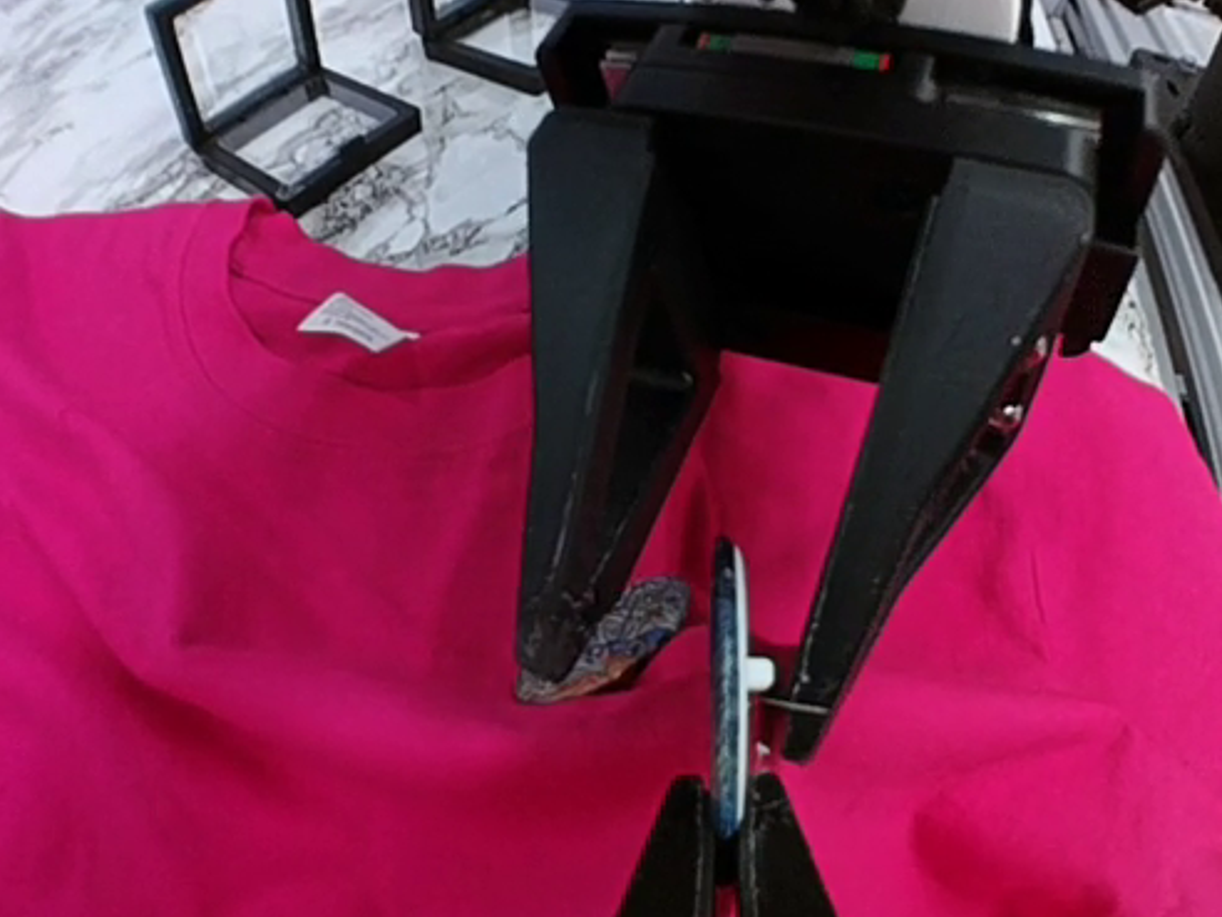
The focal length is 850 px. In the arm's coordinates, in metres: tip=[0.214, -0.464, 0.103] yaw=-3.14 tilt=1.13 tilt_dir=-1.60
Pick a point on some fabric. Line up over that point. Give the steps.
Fabric: at (274, 498)
Where the gripper would land: (726, 813)
Offset right in the picture ≈ -0.114 m
Offset up in the picture ≈ 0.084 m
Picture right, in the arm's axes = (cos(yaw), sin(yaw)) = (cos(-3.14), sin(-3.14)) = (-1.000, -0.002)
Picture up, in the arm's axes = (-sin(yaw), cos(yaw)) = (0.002, -1.000)
Move = offset right * picture right + offset up * picture up = -0.114 * (-1.000, -0.002) + 0.084 * (0.002, -1.000) = (0.114, -0.084) m
New position = tip + move = (0.214, -0.464) + (0.114, -0.084) = (0.328, -0.548) m
Length of the move = sqrt(0.114^2 + (-0.084)^2) = 0.142 m
Lined up before the move (within 0.02 m)? 0.142 >= 0.02, so no
